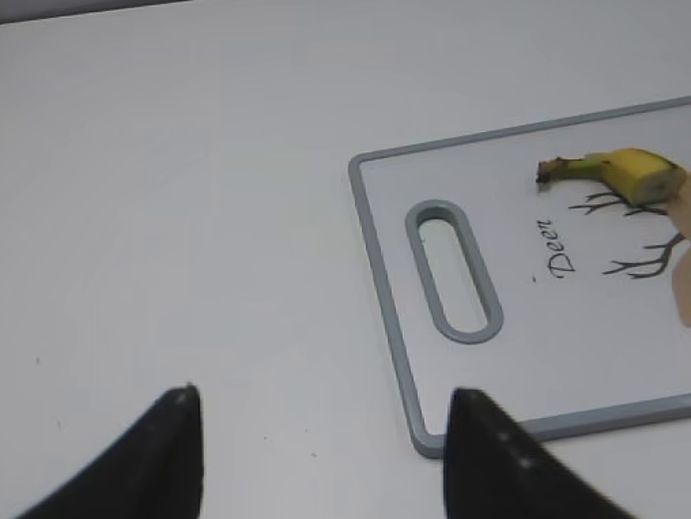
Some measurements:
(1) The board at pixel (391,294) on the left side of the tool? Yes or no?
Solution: No
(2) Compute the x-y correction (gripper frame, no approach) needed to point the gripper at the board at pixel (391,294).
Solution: 4.4 centimetres right, 8.9 centimetres down
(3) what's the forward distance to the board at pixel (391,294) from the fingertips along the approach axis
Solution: About 27.0 centimetres
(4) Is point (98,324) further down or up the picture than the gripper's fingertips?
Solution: Up
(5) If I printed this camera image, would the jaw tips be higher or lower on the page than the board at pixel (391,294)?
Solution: Lower
